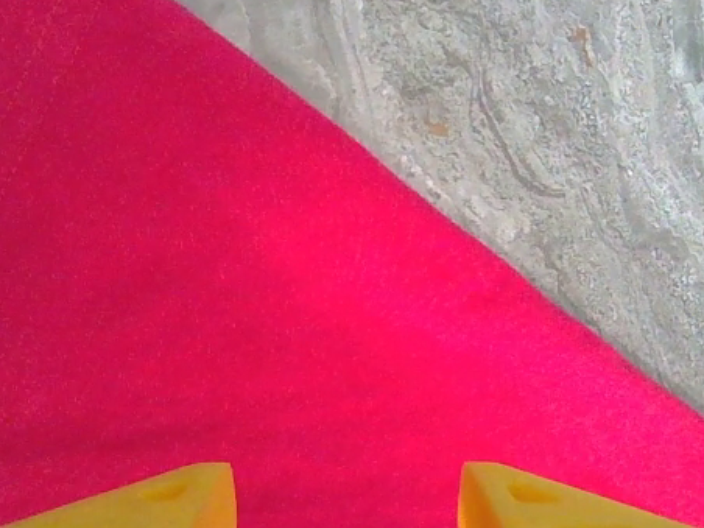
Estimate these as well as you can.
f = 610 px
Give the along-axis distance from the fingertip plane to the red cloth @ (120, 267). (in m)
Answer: 0.061
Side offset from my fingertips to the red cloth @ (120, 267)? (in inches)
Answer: left: 2.1
